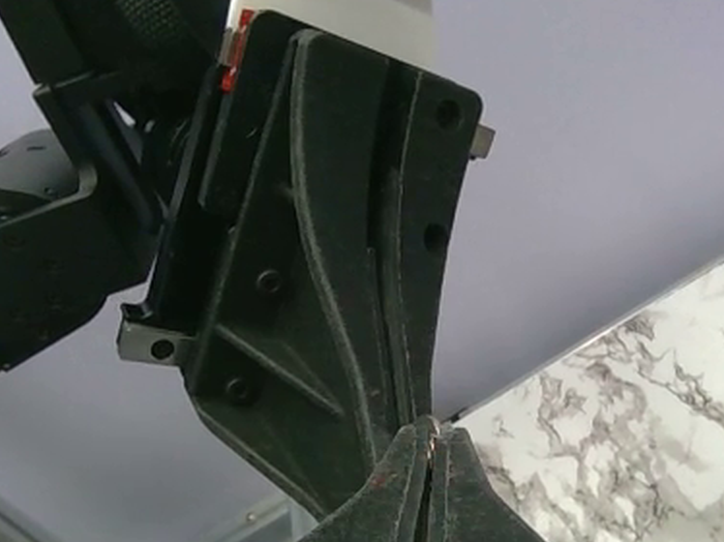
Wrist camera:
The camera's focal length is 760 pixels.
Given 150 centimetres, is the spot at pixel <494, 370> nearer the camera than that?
yes
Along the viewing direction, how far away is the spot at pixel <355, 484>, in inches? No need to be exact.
6
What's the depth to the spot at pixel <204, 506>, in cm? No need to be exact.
72
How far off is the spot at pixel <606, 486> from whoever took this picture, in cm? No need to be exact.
51
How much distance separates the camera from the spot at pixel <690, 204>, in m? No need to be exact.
0.67
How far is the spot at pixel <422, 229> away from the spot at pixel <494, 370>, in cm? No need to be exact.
54
